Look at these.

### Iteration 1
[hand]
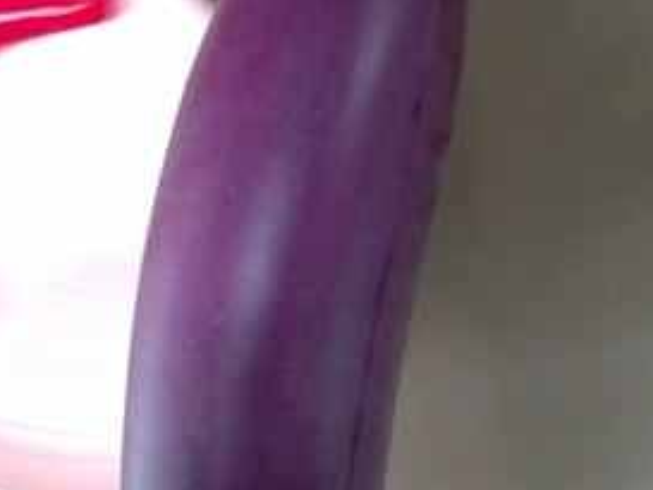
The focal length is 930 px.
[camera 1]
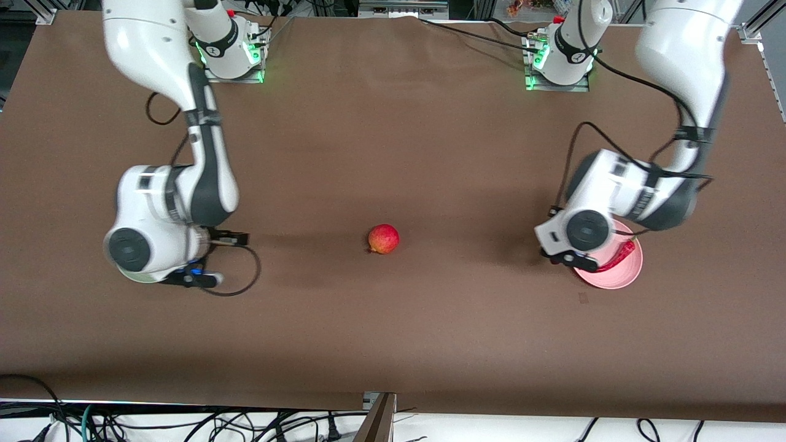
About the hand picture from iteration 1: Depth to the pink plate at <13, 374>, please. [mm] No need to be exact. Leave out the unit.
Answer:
292

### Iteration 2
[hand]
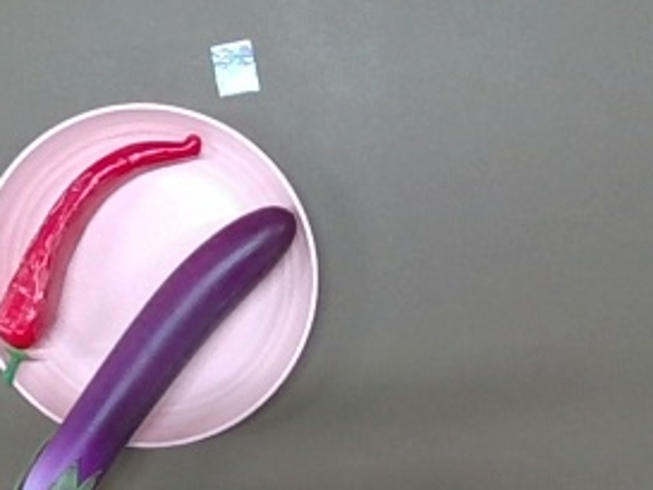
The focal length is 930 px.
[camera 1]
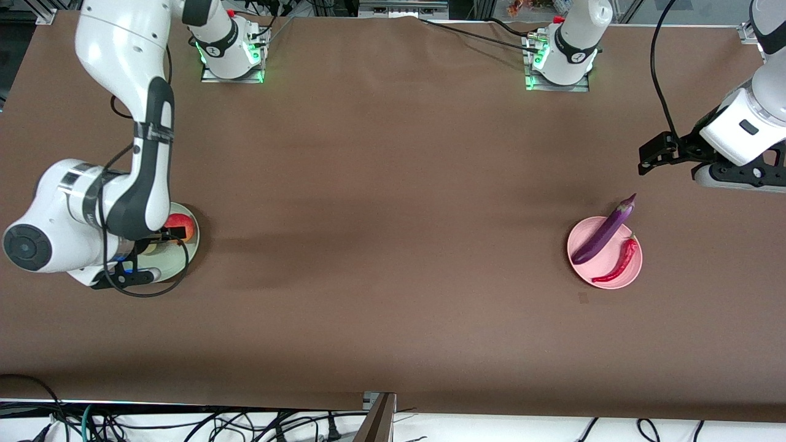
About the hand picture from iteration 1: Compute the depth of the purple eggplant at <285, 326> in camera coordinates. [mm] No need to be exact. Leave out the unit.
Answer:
115
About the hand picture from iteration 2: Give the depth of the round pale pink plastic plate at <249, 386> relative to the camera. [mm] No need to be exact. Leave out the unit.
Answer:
537
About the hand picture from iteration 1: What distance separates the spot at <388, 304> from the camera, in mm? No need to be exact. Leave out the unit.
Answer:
124
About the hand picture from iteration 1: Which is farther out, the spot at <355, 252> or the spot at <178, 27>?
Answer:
spot at <178, 27>
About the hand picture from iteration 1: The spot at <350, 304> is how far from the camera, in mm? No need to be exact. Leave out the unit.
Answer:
118
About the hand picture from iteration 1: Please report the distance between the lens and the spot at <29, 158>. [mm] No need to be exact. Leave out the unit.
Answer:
251
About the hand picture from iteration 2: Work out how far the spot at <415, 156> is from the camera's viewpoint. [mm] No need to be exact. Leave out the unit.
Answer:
554
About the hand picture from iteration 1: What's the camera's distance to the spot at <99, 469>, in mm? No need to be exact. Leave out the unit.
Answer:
290
